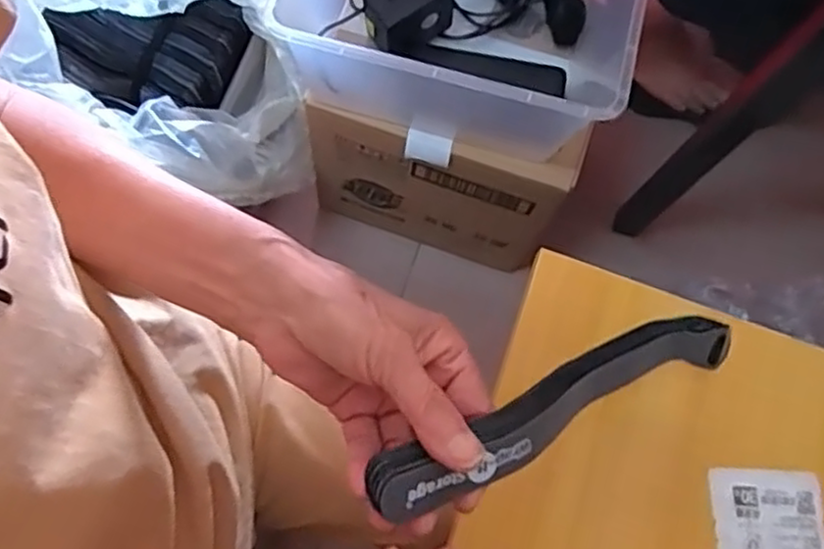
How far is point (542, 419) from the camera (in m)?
0.295
